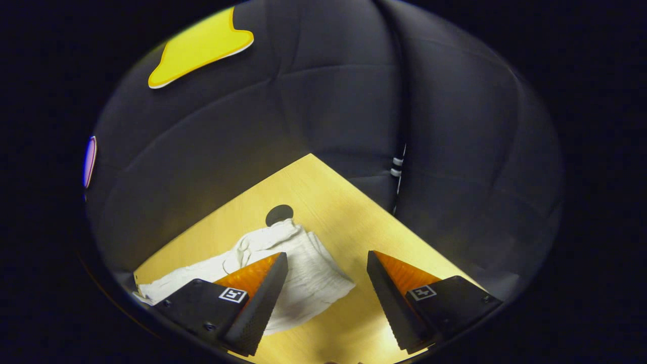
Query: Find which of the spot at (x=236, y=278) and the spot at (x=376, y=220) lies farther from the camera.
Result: the spot at (x=376, y=220)
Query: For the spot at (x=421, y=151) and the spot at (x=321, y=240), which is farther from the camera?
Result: the spot at (x=421, y=151)
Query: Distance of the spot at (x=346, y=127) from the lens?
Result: about 12.9 inches
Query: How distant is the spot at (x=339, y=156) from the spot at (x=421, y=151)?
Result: about 7.7 inches
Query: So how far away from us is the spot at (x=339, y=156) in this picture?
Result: about 15.1 inches
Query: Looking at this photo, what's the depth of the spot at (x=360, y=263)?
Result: about 6.7 inches
